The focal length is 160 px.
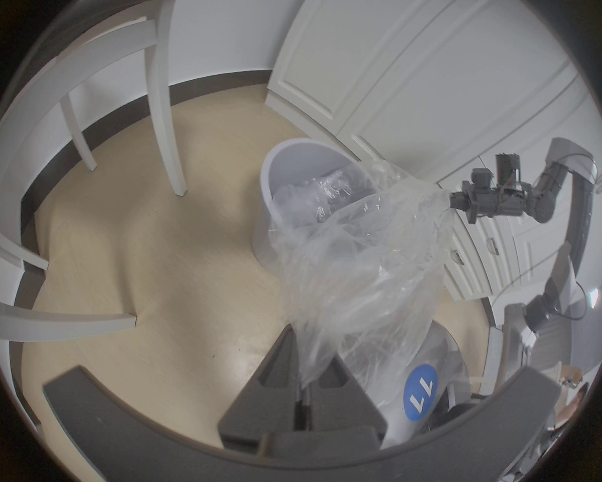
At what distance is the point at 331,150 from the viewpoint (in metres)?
0.276

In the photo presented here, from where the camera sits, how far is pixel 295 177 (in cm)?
32.2

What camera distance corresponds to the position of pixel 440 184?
18.26 inches

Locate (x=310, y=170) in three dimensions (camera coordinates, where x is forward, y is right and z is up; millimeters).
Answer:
(317, 20, 145)

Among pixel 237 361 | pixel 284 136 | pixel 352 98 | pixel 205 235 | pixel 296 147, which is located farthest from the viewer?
pixel 284 136

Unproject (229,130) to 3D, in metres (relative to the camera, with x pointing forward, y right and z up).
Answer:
(0.496, -0.261, 0.409)

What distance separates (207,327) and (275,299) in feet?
0.554

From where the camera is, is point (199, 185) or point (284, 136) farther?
point (284, 136)

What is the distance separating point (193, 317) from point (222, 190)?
1.081ft

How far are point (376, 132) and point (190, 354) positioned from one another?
0.843m

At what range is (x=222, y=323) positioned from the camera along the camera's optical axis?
0.312 meters

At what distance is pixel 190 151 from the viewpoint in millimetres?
409

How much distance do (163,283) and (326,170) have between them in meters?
0.427

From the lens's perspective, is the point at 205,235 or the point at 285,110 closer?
the point at 205,235

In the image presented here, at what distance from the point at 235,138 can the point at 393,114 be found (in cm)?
54.9

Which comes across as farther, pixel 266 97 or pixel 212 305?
pixel 266 97

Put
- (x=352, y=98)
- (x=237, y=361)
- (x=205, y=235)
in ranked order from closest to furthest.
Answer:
(x=237, y=361), (x=205, y=235), (x=352, y=98)

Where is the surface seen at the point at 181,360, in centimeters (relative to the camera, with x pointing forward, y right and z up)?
(24.7, -25.3, -25.3)

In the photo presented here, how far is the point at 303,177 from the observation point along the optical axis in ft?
1.078

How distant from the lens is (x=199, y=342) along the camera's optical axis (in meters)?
0.279

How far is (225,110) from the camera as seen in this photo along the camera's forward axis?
0.525m

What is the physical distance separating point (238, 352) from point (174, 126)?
2.404 feet

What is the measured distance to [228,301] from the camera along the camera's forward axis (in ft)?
1.096
